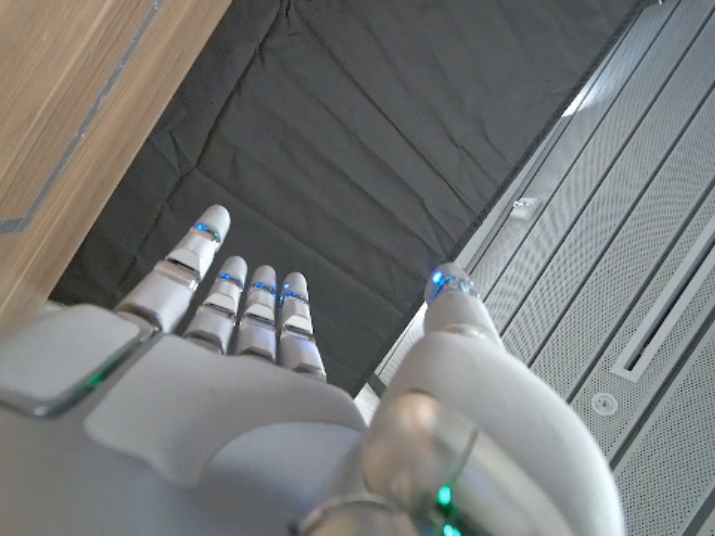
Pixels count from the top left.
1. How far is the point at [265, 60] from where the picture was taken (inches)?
about 28.1 inches
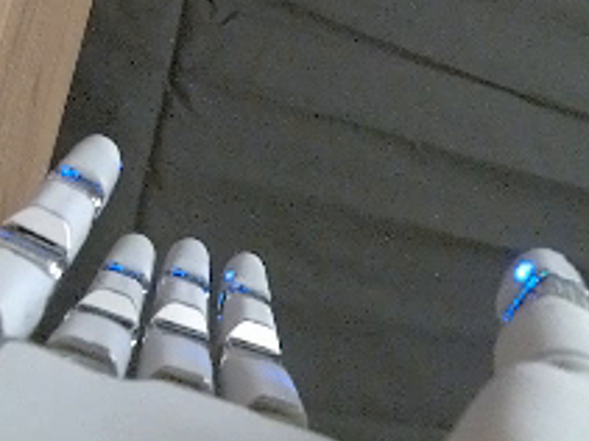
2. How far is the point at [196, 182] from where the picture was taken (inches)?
about 24.4 inches
